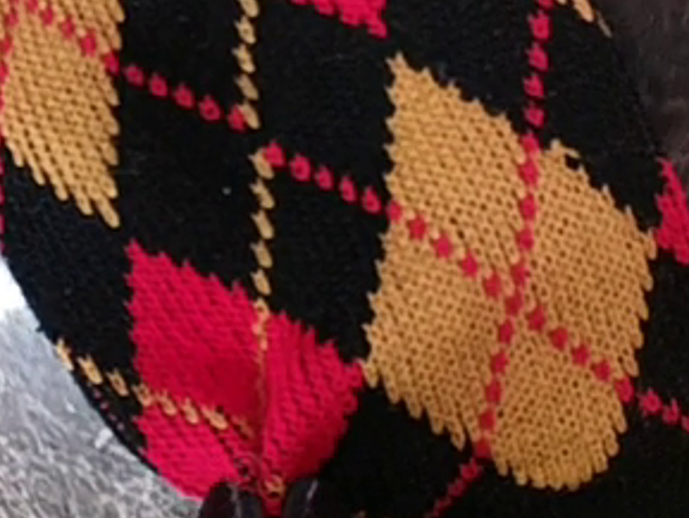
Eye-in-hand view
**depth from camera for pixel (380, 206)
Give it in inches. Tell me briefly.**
Around 3.7 in.

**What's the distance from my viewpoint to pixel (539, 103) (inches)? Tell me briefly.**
3.5 in or so.

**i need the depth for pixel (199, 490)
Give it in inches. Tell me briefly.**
That's 4.4 in.

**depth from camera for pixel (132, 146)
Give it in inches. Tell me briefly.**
Its depth is about 3.9 in.

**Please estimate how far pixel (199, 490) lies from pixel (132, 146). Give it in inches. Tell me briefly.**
It's about 1.9 in.

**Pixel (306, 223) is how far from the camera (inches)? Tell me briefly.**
3.8 in or so.

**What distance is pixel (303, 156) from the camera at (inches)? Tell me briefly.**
Depth: 3.7 in.

